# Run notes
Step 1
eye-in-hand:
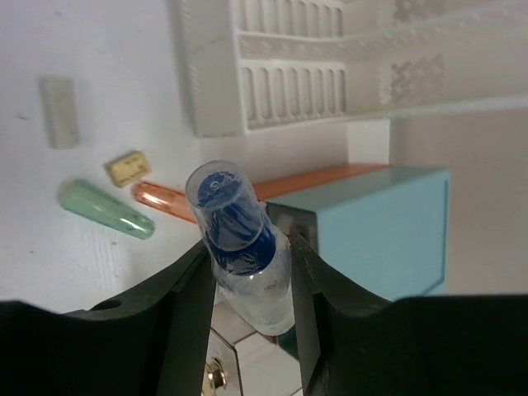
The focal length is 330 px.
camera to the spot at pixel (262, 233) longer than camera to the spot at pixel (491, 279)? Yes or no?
No.
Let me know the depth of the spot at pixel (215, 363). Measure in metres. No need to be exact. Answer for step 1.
0.25 m.
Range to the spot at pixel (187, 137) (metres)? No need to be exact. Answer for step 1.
0.34 m.
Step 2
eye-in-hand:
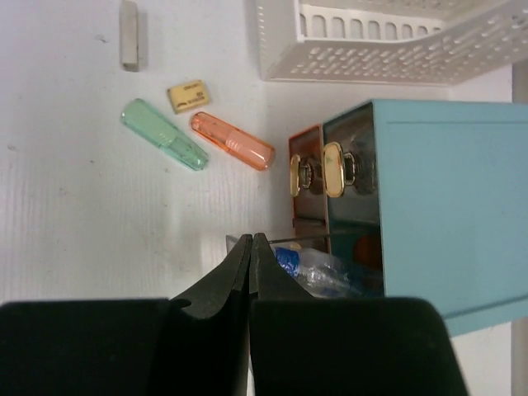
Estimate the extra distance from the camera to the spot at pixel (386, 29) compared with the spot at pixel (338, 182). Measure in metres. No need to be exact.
0.15 m.
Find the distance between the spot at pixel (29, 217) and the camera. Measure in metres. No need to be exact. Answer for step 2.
0.27 m.
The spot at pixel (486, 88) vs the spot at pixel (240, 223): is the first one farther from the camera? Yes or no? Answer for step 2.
Yes.
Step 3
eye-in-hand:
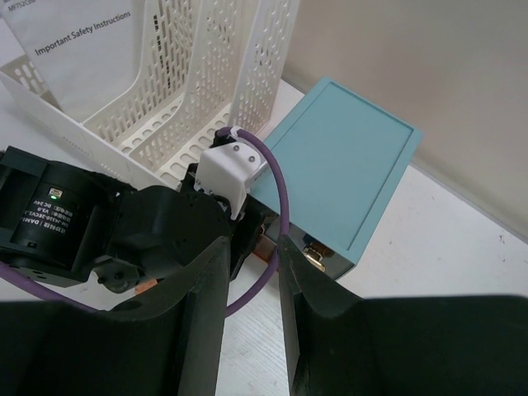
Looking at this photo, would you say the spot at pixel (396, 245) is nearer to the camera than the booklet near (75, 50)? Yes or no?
No.
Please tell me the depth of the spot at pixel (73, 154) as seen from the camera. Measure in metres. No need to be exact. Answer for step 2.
0.28 m.
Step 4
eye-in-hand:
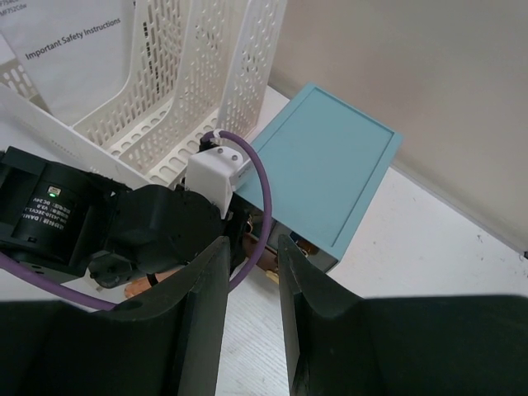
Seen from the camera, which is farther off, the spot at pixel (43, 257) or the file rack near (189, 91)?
The file rack near (189, 91).
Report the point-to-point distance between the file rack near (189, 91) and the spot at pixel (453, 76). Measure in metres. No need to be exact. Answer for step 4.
0.40 m.
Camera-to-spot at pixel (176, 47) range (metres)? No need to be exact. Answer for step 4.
0.55 m.
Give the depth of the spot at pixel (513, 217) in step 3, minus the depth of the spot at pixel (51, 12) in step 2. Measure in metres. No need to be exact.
0.30 m.
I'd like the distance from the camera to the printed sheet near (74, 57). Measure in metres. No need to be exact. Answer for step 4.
0.43 m.
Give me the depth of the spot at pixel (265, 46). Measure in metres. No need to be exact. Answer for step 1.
0.33 m.
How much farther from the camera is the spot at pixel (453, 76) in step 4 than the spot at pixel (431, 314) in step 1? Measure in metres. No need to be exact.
0.45 m.
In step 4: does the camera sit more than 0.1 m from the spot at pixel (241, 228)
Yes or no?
Yes.
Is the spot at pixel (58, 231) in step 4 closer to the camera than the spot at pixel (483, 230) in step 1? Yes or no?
Yes.
